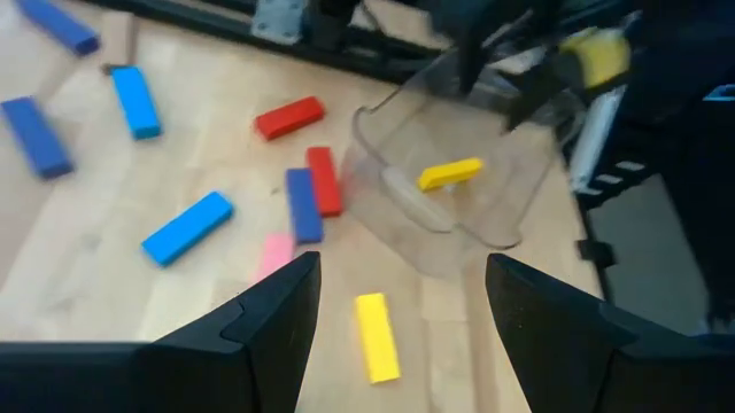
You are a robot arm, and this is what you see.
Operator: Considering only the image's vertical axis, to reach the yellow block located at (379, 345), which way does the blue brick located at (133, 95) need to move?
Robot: down
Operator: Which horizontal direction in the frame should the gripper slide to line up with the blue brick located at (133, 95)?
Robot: left
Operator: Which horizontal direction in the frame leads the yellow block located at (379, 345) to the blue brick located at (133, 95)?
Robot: left
